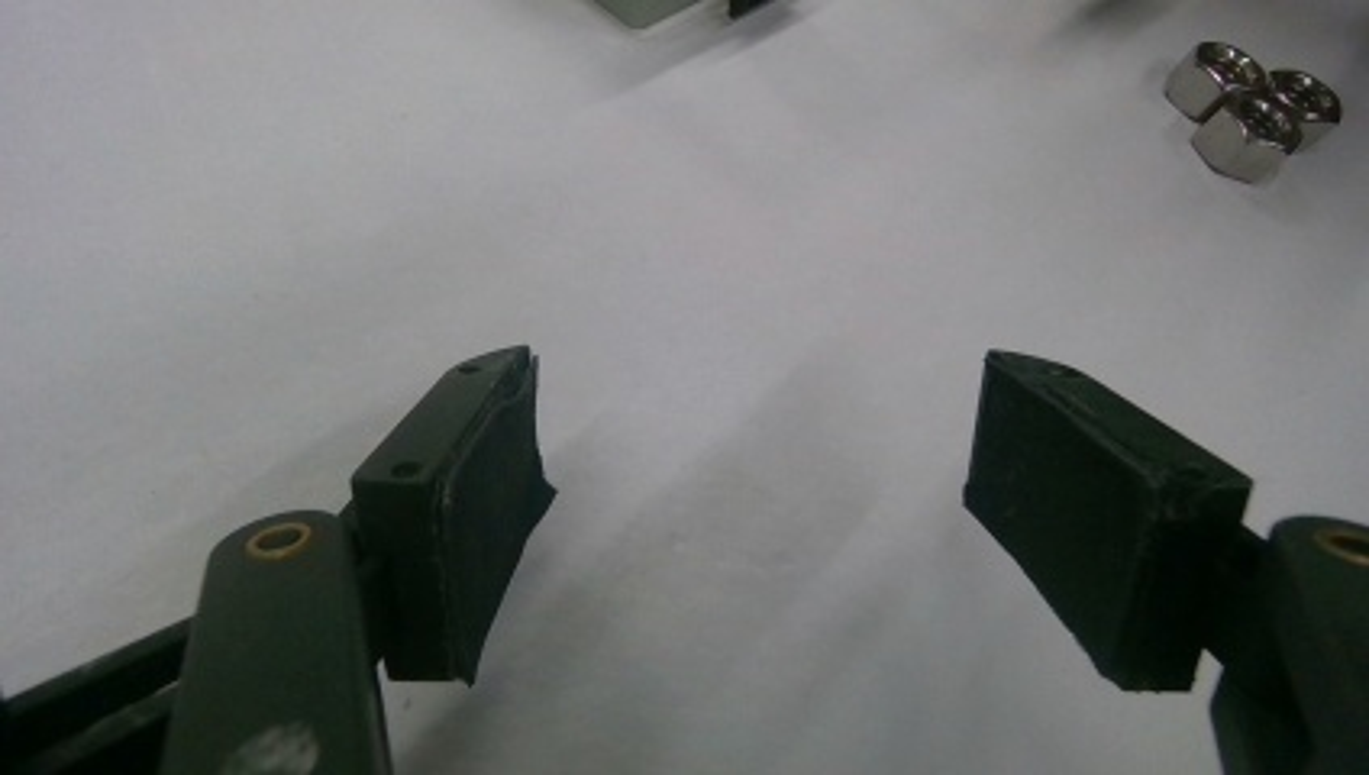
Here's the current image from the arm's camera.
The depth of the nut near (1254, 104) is 19 cm.
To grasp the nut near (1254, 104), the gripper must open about 2 cm.
